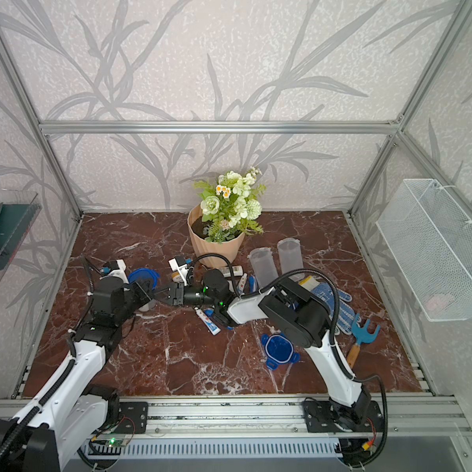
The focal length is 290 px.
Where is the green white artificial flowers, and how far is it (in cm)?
(229, 209), 85.9 cm
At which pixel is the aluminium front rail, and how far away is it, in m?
(160, 419), 0.761 m
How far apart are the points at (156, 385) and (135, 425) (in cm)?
10.7
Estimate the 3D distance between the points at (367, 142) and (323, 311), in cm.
74.0
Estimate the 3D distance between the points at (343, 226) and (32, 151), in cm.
119.1
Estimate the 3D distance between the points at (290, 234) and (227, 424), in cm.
71.0
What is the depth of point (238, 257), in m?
1.07
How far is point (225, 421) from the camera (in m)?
0.76
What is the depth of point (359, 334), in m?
0.89
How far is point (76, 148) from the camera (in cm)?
103.8
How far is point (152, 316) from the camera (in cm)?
93.9
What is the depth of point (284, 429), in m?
0.74
